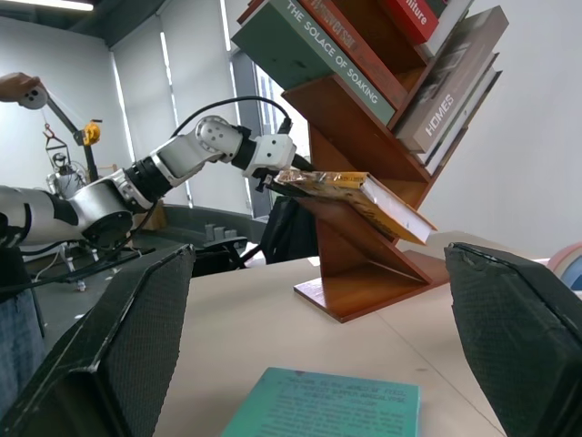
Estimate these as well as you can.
The book at [359, 197] is how far from the camera (cm)? Tell me briefly.
The camera depth at the book at [359, 197] is 40.2 cm.
Tell me how far it is between the book at [359, 197] and the spot at [507, 385]. (in cm) Use a full sentence.
The vector from the book at [359, 197] to the spot at [507, 385] has a length of 33.8 cm.
i need the depth for the spot at [413, 296]
(in cm) Tell me briefly.
The camera depth at the spot at [413, 296] is 49.1 cm.
Say whether the spot at [284, 46] is located less than 63 cm from the camera that shot this. Reply YES or NO.
YES
In the actual world, the spot at [284, 46] is how far from the spot at [413, 296] (cm)? Use a full sentence.
The real-world distance between the spot at [284, 46] and the spot at [413, 296] is approximately 36.0 cm.
What's the camera's distance to the spot at [352, 147] (cm)? Use a full sentence.
The camera is separated from the spot at [352, 147] by 52.8 cm.
